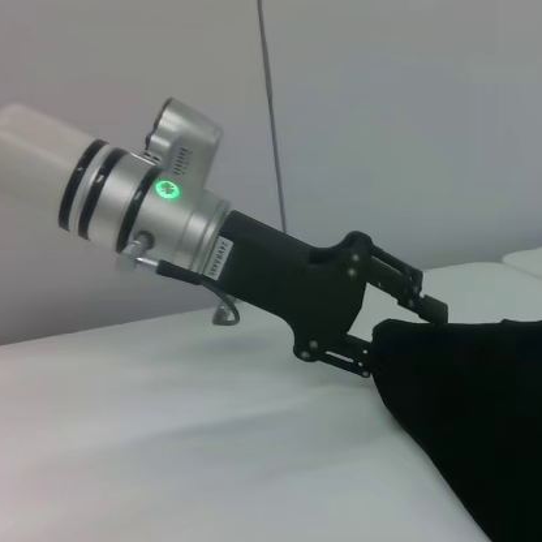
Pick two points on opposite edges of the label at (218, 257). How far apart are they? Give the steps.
Physical span ≈ 2.6 cm
Endpoints: (210, 278), (226, 238)
Span in the image = √((226 − 210)² + (278 − 238)²) = 43 px
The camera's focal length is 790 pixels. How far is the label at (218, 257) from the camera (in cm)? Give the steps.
Depth = focal length × physical span ÷ span in the image = 790 × 2.6 ÷ 43 = 47.8 cm
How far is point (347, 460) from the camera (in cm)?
44.3
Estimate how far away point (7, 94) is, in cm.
68.5
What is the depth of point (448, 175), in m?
0.84
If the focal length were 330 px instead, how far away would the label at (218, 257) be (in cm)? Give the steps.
Depth = focal length × physical span ÷ span in the image = 330 × 2.6 ÷ 43 = 20.0 cm
